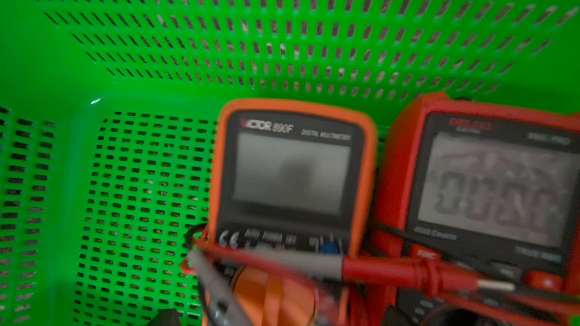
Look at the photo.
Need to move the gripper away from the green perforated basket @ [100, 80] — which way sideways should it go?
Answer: right
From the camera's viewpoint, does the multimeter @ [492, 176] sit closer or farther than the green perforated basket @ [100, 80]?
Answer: closer
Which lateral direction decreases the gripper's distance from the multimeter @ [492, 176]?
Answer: right
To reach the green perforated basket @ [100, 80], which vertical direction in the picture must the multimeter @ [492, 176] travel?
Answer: up
